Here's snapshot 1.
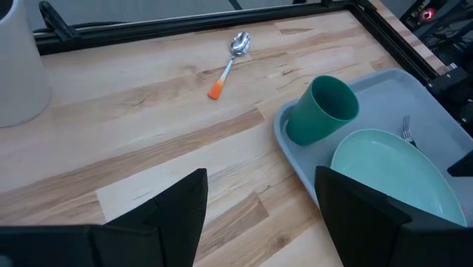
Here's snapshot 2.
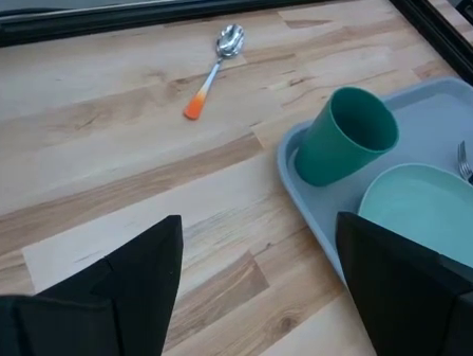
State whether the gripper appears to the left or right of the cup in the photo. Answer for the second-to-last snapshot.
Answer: left
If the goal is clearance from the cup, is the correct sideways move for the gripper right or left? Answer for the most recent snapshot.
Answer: left
